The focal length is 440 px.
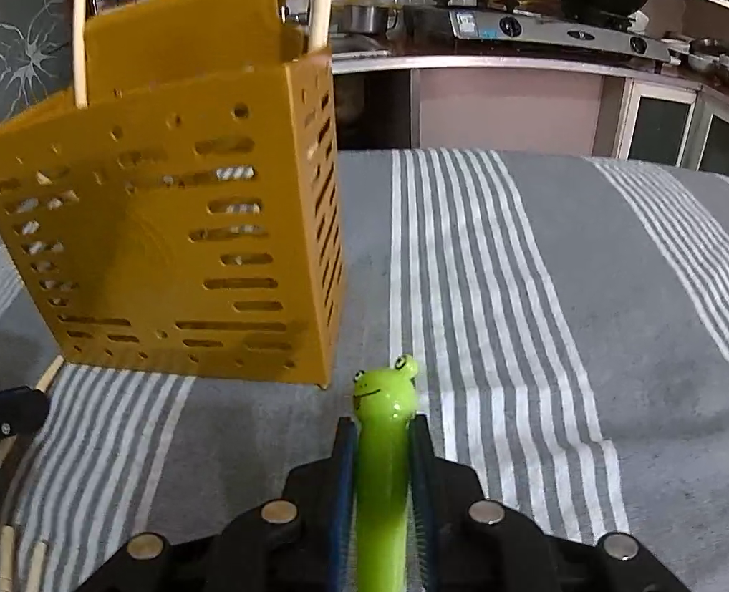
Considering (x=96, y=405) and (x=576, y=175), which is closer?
(x=96, y=405)

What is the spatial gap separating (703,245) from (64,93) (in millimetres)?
408

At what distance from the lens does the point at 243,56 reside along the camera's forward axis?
6.76 inches

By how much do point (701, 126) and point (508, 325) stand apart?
129.3 centimetres

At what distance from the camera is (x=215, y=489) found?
14.8cm

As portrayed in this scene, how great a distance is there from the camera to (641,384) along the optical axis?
0.551 ft

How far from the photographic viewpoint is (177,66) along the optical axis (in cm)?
17.4

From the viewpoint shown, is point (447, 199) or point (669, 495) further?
point (447, 199)

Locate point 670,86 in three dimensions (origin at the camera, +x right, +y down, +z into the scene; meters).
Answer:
(0.837, -0.594, 0.902)

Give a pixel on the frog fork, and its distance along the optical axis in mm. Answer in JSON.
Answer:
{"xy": [382, 488], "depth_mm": 101}

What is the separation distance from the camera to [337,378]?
0.188m

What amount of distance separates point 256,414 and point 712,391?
210 millimetres

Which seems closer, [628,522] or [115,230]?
[628,522]

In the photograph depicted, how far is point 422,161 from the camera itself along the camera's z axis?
343mm

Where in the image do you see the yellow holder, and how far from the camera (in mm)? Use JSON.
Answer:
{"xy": [178, 216], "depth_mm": 141}

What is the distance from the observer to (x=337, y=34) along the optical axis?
1106 millimetres

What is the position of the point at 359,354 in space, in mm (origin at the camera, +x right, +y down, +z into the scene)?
(-2, 26, 198)

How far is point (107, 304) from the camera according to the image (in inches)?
6.70
